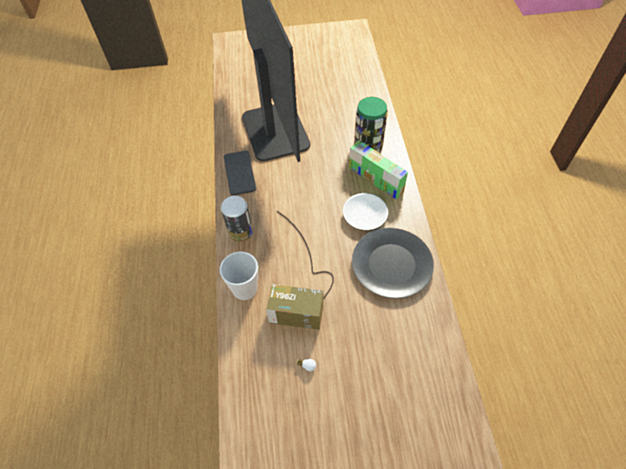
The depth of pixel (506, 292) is 2.19 m.
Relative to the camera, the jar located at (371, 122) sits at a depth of 1.35 m.
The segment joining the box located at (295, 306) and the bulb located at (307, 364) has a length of 0.13 m.
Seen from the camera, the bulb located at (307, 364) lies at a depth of 1.10 m.
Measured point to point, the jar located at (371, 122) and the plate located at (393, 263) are 0.39 m apart.
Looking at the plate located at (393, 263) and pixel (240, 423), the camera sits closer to pixel (240, 423).
